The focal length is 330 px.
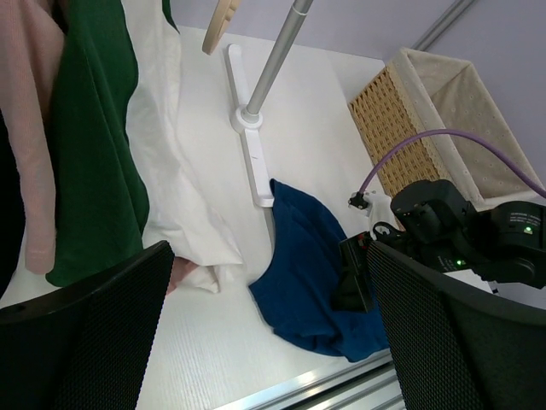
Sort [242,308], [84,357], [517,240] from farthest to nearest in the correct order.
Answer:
[242,308]
[517,240]
[84,357]

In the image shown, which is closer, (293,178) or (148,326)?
(148,326)

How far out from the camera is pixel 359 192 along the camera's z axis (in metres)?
0.490

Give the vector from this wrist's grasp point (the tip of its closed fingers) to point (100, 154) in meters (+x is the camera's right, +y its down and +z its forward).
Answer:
(-0.108, -0.053, 0.059)

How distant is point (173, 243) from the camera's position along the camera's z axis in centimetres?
37.1

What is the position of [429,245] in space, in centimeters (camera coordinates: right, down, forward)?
(18.6, 4.5, 39.7)

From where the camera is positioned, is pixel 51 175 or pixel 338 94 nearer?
pixel 51 175

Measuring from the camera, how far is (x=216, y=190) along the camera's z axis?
0.564 metres

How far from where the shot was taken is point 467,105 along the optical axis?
78.8 centimetres

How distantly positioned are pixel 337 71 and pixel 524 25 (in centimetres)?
41.4

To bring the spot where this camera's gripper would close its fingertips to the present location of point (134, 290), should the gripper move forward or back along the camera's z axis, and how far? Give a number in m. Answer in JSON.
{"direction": "back", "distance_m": 0.038}

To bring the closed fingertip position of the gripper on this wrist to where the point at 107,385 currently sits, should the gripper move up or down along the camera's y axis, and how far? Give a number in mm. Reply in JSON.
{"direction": "down", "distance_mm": 31}

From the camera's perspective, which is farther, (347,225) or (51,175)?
(347,225)

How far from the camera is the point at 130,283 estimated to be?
0.109 metres

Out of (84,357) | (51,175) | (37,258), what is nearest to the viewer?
(84,357)

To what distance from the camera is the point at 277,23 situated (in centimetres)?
75.2

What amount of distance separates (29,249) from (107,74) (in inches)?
5.28

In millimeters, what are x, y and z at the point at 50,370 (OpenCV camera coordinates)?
(-48, 35, 70)

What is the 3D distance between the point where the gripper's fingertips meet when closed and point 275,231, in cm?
40.6

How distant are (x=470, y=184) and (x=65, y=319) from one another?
63.7cm

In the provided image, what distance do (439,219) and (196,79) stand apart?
50.8 centimetres

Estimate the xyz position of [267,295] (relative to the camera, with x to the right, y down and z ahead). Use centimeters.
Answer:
(-1.1, 13.4, 51.2)

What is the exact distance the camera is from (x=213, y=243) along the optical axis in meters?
0.429

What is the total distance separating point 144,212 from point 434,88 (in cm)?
80.3

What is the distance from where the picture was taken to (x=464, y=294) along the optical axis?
0.290 ft

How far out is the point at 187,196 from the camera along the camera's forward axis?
1.405ft

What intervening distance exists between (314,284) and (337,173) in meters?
0.270
